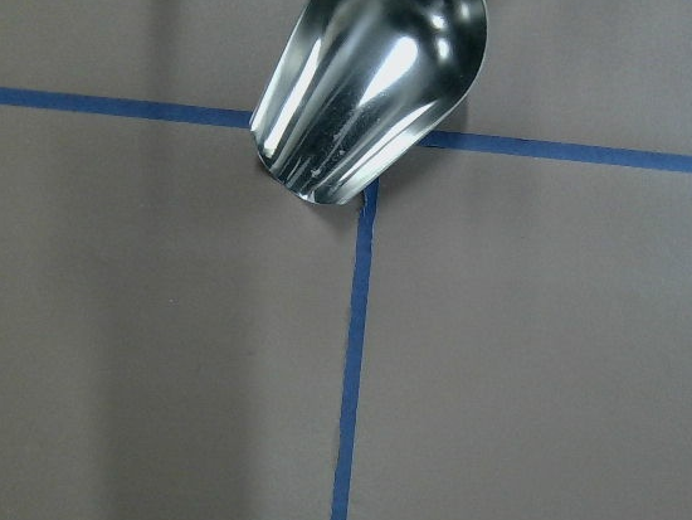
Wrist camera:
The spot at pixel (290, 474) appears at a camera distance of 35.9 centimeters.
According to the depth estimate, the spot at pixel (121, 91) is 34.9 centimeters from the camera.
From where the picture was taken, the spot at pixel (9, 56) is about 34.8 centimeters away.
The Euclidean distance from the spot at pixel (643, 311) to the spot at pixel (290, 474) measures 24.2 centimeters.
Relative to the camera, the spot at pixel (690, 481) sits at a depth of 36.1 centimeters.
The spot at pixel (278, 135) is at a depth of 33.8 centimeters.
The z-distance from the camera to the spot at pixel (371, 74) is 32.8 centimeters.
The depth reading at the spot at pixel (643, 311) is 35.7 centimeters.
